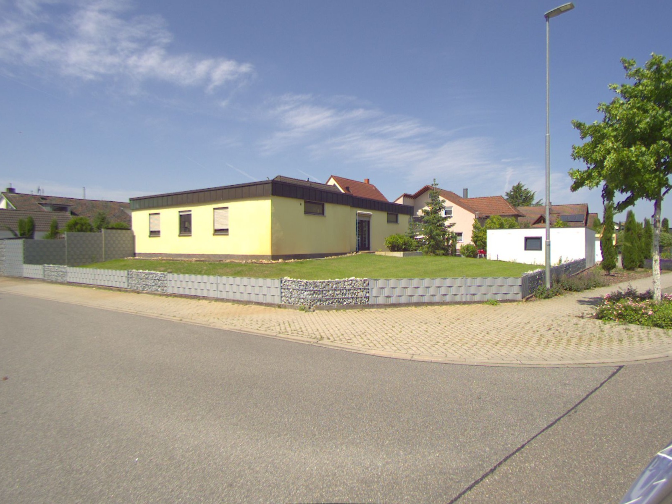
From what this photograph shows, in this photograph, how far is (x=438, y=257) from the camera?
2243 centimetres

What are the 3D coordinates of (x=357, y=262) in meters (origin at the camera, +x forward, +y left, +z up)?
(18.62, -0.97, -0.46)

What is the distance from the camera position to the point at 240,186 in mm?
19651

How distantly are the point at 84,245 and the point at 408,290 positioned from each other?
20.4 m

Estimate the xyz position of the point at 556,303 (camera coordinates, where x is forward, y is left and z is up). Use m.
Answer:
(10.52, -5.55, -1.24)

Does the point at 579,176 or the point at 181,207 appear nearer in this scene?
the point at 579,176

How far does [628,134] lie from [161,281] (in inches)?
529

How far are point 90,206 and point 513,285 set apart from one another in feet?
183

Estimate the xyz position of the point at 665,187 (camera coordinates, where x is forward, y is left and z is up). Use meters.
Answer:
(9.19, -7.25, 1.36)

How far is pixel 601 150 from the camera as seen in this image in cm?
895

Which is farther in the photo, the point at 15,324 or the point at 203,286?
the point at 203,286

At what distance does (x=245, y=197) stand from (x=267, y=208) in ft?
5.03

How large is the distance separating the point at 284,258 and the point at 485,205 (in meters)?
41.8

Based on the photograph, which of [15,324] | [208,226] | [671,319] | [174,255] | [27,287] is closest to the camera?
[671,319]

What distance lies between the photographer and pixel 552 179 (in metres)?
12.1

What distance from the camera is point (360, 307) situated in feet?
33.2

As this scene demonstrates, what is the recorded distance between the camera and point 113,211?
53.9 metres

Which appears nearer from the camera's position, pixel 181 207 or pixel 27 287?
pixel 27 287

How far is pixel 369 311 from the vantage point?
9.66m

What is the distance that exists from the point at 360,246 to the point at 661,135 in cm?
1754

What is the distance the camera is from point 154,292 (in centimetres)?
1390

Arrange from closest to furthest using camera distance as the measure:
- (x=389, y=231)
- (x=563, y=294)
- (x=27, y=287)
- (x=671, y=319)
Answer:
(x=671, y=319), (x=563, y=294), (x=27, y=287), (x=389, y=231)

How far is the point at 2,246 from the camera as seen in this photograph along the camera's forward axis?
889 inches
